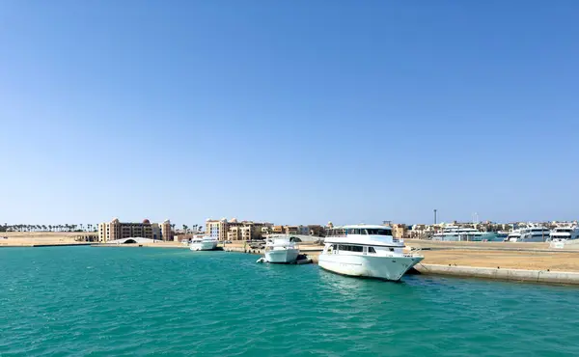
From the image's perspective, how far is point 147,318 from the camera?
27672mm

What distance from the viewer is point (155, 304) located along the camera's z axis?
1297 inches

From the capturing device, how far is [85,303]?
3400cm

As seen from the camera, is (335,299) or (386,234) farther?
(386,234)

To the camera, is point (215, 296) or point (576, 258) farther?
point (576, 258)

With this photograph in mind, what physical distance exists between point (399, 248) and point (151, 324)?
1119 inches

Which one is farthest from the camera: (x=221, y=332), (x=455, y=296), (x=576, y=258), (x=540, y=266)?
(x=576, y=258)

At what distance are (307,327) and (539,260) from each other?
38.8 meters

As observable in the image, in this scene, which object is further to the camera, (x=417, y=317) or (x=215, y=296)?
(x=215, y=296)

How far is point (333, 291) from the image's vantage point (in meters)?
37.7

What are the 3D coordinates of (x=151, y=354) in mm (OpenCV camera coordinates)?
(-7368, 9371, 19766)

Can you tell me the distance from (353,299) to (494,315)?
11274 mm

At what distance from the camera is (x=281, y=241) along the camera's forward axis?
71125 millimetres

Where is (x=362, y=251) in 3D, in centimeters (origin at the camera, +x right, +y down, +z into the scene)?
(881, 881, 4491)

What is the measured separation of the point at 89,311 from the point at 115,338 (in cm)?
986

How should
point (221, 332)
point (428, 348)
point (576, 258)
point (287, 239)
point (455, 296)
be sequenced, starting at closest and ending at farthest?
point (428, 348) < point (221, 332) < point (455, 296) < point (576, 258) < point (287, 239)

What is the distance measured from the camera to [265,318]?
27.3 m

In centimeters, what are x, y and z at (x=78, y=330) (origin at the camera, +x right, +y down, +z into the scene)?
(-1416, 1021, 2495)

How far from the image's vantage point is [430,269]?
1853 inches

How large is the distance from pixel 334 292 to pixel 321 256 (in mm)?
16908

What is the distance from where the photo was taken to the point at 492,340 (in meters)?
21.4

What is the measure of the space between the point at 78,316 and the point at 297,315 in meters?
17.0

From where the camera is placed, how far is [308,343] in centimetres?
2162
